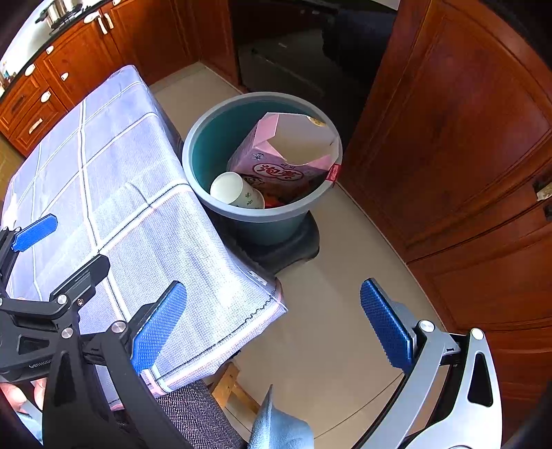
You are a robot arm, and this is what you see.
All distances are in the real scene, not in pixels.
the spot at (214,360) to the spot at (209,126) straight line: 335 mm
lens-to-spot at (154,247) distance: 177 mm
measured depth of the spot at (237,155): 322 mm
the spot at (352,396) depth: 455 mm
depth reading for the spot at (211,331): 149 mm
the spot at (214,360) distance to camera: 138 mm
range to the spot at (209,126): 324 mm
distance the spot at (352,396) to the spot at (350,312): 284 mm
